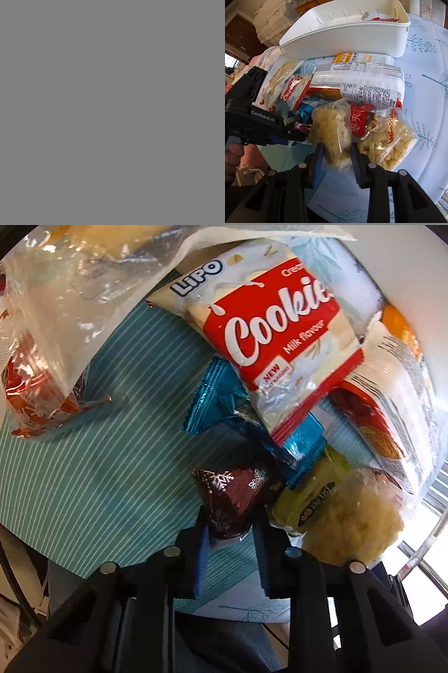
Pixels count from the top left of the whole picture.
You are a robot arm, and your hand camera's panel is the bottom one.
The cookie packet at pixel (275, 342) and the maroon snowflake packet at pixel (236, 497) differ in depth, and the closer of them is the cookie packet.
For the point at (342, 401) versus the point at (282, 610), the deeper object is the point at (282, 610).
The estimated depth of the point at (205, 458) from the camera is 4.6in.
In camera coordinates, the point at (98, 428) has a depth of 3.7in.
